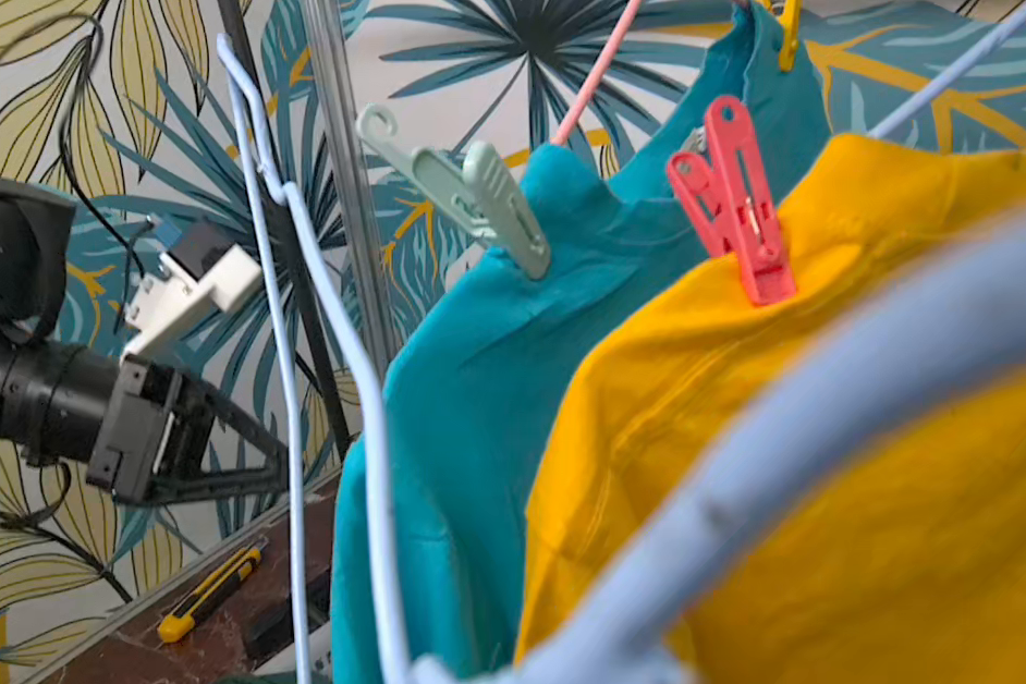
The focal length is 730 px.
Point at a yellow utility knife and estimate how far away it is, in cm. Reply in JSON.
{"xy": [234, 570], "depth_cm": 82.1}
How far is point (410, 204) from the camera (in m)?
0.976
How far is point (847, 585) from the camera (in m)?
0.246
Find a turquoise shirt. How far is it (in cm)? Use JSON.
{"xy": [481, 375], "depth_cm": 23.6}
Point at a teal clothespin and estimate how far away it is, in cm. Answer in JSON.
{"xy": [474, 193], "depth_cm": 22.1}
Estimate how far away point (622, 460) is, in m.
0.213
